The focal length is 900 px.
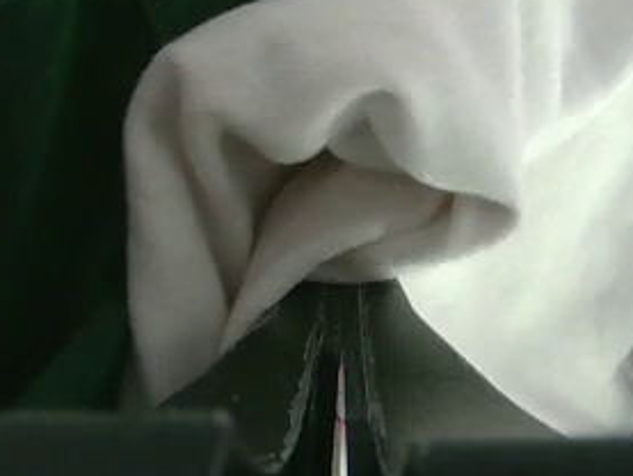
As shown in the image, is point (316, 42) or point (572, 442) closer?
point (572, 442)

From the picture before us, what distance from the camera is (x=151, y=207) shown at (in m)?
0.111

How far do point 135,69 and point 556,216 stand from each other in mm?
101

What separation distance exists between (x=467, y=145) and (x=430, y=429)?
47mm

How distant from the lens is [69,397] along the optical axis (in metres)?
0.113

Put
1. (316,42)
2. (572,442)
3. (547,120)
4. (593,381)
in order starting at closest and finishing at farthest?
(572,442), (316,42), (547,120), (593,381)

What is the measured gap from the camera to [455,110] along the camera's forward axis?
0.363ft

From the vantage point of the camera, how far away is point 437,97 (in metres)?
0.110

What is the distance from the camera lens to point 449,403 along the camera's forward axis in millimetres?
81

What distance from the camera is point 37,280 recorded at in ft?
0.363

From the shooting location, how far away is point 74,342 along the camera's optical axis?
0.116 metres

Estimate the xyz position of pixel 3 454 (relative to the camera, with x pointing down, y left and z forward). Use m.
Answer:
(0.008, 0.012, 0.034)

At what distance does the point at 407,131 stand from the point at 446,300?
0.197 feet

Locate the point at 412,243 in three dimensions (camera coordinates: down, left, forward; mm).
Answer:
(1, -12, 115)

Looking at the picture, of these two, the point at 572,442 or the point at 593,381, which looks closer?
the point at 572,442

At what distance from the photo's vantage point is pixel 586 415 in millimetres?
227

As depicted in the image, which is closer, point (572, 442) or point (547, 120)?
point (572, 442)

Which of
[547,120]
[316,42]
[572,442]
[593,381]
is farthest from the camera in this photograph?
[593,381]

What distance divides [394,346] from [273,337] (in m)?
0.013

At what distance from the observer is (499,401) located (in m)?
0.083

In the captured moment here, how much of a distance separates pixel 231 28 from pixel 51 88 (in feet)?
0.073

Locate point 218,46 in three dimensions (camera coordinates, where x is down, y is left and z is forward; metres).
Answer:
(-0.023, 0.012, 0.106)

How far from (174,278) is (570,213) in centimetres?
9.9
